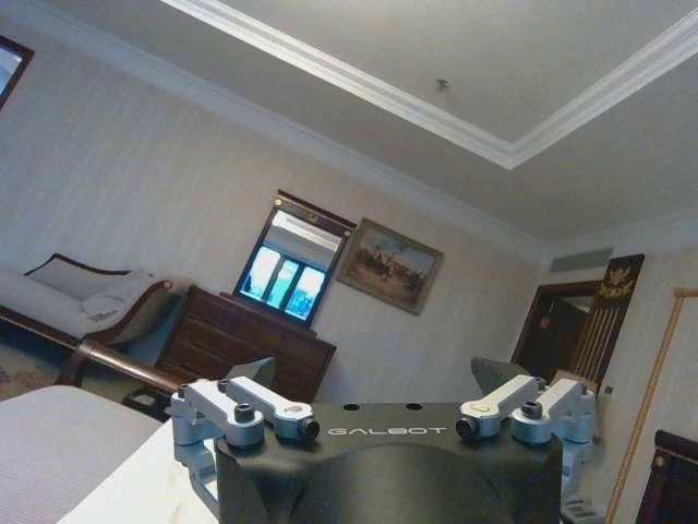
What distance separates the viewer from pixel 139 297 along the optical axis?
2810mm

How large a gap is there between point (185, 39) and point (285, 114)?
907 millimetres

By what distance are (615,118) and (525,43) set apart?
0.596 meters

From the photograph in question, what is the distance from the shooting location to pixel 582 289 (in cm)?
331.5

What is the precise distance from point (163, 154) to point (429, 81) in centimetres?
230.5

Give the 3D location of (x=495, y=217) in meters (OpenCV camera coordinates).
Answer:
(1.317, -0.456, 3.919)

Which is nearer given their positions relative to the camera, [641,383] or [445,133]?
[641,383]

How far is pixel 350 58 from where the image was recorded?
2714mm

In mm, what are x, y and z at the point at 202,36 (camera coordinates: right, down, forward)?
(-1038, -1611, 2977)

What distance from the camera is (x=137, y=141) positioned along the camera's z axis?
142.02 inches

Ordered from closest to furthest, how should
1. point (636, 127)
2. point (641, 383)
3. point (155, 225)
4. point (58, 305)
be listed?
point (636, 127), point (641, 383), point (58, 305), point (155, 225)

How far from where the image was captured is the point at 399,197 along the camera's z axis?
3875 mm

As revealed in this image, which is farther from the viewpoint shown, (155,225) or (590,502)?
(155,225)

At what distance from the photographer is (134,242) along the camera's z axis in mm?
3530

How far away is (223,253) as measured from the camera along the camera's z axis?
11.875 feet

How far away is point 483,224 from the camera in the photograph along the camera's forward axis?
3.965m

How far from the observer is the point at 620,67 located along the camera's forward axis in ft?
6.459

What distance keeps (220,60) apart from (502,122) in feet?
6.864

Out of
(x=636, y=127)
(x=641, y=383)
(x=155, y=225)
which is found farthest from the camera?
(x=155, y=225)

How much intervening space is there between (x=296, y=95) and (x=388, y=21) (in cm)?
114.8

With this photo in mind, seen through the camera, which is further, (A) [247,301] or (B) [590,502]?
(A) [247,301]

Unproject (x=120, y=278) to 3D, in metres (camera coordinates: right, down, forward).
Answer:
(-1.830, 0.088, 3.397)

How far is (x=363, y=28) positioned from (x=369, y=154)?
1355mm
